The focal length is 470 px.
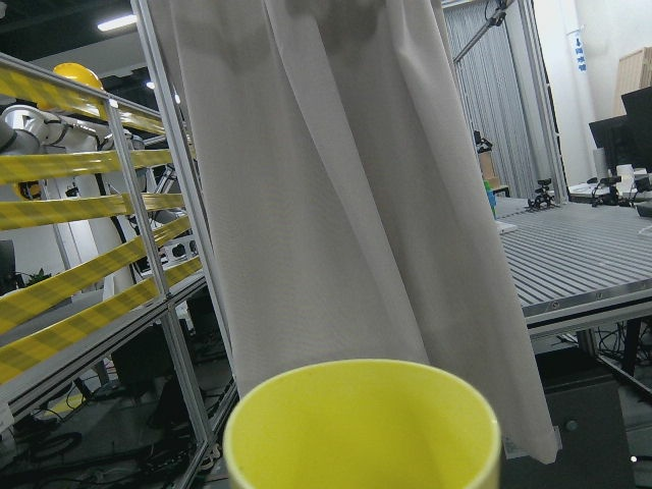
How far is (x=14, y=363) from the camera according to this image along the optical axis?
3.990ft

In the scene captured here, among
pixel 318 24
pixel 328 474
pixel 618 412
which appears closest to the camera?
pixel 328 474

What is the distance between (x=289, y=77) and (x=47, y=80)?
127.3 cm

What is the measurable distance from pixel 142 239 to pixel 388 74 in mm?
1526

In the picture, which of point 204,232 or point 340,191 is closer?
point 340,191

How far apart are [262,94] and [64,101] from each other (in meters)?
1.243

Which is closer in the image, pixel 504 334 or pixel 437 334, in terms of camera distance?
pixel 504 334

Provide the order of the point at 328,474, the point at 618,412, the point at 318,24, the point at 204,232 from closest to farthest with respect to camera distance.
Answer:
the point at 328,474
the point at 318,24
the point at 204,232
the point at 618,412

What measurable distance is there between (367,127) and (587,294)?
0.509m

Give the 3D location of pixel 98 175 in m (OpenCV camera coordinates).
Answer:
(-0.969, -0.301, 2.013)

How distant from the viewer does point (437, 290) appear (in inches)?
34.50

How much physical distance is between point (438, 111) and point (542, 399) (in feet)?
1.687

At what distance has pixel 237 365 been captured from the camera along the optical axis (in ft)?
2.894

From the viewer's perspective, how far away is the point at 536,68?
5.926 feet

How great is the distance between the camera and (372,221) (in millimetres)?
808

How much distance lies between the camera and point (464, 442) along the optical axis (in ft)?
0.461

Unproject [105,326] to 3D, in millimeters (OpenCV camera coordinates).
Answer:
(-779, 283, 1670)

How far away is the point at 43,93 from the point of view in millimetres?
1623

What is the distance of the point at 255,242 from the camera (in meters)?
0.889

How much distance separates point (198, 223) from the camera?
903 mm

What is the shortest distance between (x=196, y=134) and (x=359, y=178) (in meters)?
0.309

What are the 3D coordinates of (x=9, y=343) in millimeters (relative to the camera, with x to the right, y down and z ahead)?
(-883, 272, 1314)

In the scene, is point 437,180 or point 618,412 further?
point 618,412
